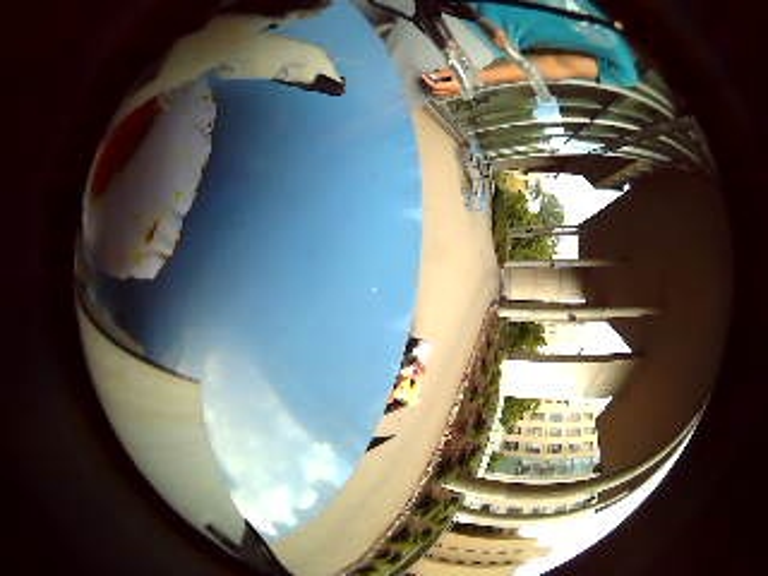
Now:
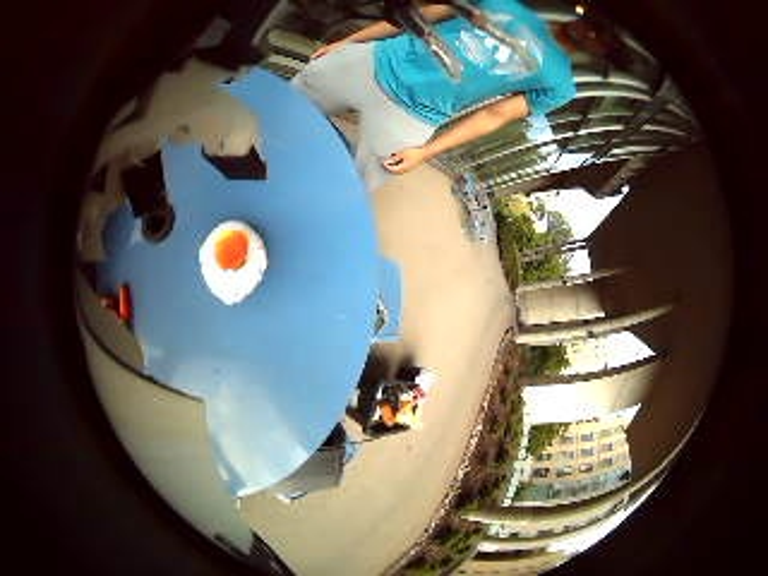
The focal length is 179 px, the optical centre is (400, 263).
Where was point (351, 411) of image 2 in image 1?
hidden
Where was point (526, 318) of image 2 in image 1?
[509, 293]
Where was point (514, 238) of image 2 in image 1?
[507, 214]
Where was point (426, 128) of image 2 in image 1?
[485, 53]
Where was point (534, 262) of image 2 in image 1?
[522, 240]
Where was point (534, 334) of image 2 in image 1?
[515, 310]
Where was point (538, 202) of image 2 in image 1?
[535, 182]
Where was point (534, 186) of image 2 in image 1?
[535, 164]
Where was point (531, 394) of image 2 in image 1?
[508, 367]
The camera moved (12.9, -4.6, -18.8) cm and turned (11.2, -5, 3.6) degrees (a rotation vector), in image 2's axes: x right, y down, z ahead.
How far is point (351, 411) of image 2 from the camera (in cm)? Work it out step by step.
Same point in image 1: hidden, so can't triangulate
Estimated depth ≈ 99.4 cm
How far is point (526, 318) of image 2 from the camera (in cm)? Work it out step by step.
Same point in image 1: (509, 293)
Lens distortion: too large to triangulate
Estimated depth ≈ 539.2 cm
